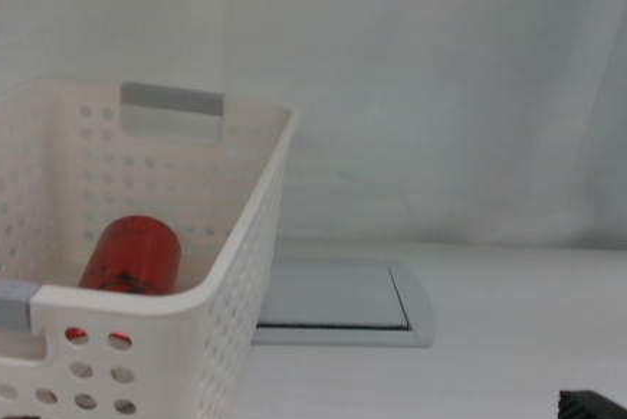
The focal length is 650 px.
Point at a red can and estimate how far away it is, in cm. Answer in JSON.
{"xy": [133, 267], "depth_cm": 40.1}
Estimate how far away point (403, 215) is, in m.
0.584
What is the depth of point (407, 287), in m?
0.495
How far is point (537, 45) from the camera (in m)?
0.518
